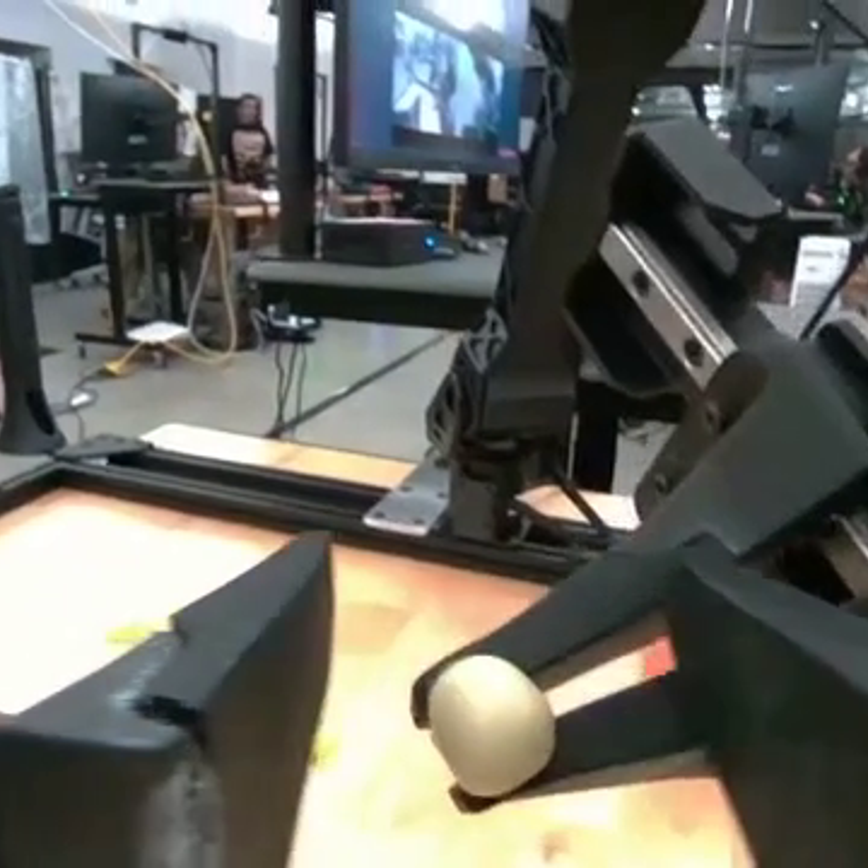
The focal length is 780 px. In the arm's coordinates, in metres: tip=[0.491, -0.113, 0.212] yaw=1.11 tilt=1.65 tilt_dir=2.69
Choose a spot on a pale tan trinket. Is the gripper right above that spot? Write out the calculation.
Pale tan trinket: at (485, 719)
Going straight down, the gripper lands at: (485, 655)
Gap right in the picture ≈ 0.000 m
Gap up in the picture ≈ -0.010 m
Picture right, in the arm's axes = (cos(yaw), sin(yaw)) = (cos(1.11), sin(1.11)) = (0.445, 0.896)
Picture up, in the arm's axes = (-sin(yaw), cos(yaw)) = (-0.896, 0.445)
Move = gap right × picture right + gap up × picture up = 0.000 × (0.445, 0.896) + (-0.010) × (-0.896, 0.445) = (0.009, -0.004) m
Goal = tip + move = (0.491, -0.113) + (0.009, -0.004) = (0.500, -0.117) m
Distance to move = √(0.009² + (-0.004)²) = 0.010 m
Lined up (within 0.02 m)? 0.010 < 0.02, so yes
